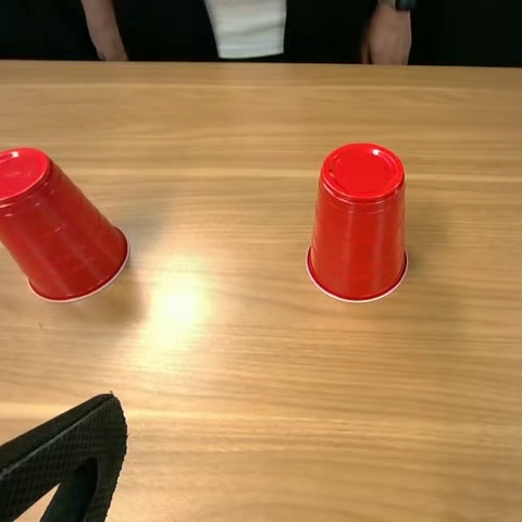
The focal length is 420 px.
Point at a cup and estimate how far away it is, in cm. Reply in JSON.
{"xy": [69, 250], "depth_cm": 35.7}
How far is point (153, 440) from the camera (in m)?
0.312
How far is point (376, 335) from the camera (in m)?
0.359
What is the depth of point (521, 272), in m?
0.393
